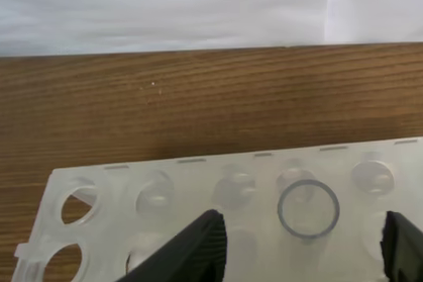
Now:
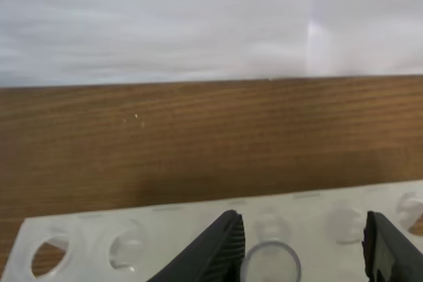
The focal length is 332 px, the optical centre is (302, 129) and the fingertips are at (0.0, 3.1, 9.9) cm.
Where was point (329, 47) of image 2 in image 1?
[348, 12]
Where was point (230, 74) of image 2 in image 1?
[246, 41]
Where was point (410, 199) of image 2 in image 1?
out of view
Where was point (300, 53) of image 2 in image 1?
[317, 19]
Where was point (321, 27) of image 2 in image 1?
out of view
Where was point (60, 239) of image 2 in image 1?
[87, 192]
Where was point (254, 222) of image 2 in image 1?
[278, 177]
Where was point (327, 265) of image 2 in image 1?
[357, 213]
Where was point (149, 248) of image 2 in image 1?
[175, 200]
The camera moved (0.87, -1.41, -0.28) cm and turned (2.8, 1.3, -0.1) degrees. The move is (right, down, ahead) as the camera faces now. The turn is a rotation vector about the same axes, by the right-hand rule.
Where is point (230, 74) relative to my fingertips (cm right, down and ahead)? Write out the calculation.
Match in image 1: (246, 41)
Lens distortion: small
Without the rotation = (246, 41) rotated by (-2.8, -1.3, 0.1) degrees = (239, 58)
Shift in y = 58 - 74 = -16 px
Pixels from centre = 58 - 129 = -71 px
Depth = (focal length * move down - pixels from centre * move ahead) / shift = (332 * (-1.41) - (-71) * (-0.28)) / (-16) = (-468.12 - 19.88) / (-16) = -488 / (-16) = 30.5 cm
Right of the camera = (x - centre x) * depth / focal length = (230 - 302) * 30.5 / 332 = -6.6 cm
Down from the camera = (y - centre y) * depth / focal length = (74 - 129) * 30.5 / 332 = -5.1 cm
From the fingertips = (right, down, depth) - fingertips = (-6.6, -5.1, 30.5) - (0.0, 3.1, 9.9) = (-6.6, -8.2, 20.6) cm
Is that point where the fingertips would close? no
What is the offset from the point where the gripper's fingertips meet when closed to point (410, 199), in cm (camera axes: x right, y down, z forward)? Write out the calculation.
Match in image 1: out of view, so can't triangulate
Depth ≈ 14.8 cm
Right of the camera = (x - centre x) * depth / focal length = (410 - 302) * 14.8 / 332 = 4.8 cm
Down from the camera = (y - centre y) * depth / focal length = (199 - 129) * 14.8 / 332 = 3.1 cm
From the fingertips = (right, down, depth) - fingertips = (4.8, 3.1, 14.8) - (0.0, 3.1, 9.9) = (4.8, 0.0, 4.9) cm
Is that point where the fingertips would close? no
